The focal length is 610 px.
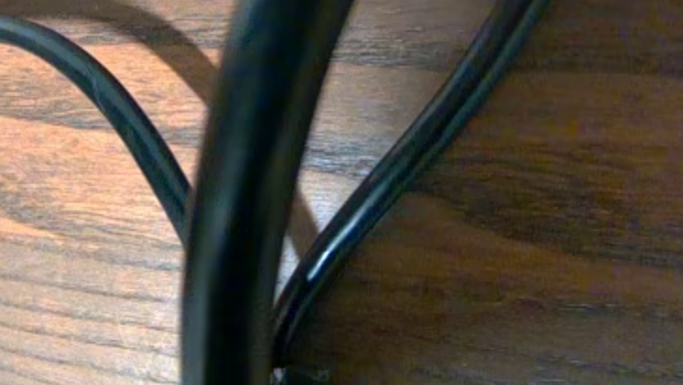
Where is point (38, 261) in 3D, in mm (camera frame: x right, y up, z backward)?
(-57, -13, -108)

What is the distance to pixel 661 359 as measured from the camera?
0.075m

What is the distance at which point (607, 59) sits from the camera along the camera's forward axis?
0.069m

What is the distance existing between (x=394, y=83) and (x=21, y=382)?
0.100 m

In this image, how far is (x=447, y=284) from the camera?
8.1 centimetres

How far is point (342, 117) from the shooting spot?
80 mm

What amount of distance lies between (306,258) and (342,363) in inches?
0.67

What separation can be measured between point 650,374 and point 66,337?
95 millimetres

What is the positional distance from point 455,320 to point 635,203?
0.025m

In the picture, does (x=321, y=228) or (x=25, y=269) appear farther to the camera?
(x=25, y=269)

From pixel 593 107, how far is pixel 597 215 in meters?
0.012

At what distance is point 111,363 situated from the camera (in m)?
0.107

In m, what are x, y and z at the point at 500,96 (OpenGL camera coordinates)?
(0.018, 0.011, -0.074)

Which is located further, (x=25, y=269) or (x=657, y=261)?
(x=25, y=269)

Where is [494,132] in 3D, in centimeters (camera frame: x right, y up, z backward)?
(1.7, 0.7, -7.5)

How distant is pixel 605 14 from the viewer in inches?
2.68

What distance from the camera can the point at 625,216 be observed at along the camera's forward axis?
7.2 centimetres

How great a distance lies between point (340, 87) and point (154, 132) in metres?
0.029

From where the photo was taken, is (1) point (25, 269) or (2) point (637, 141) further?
(1) point (25, 269)

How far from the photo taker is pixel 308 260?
0.085 metres

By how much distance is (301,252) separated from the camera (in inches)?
3.45
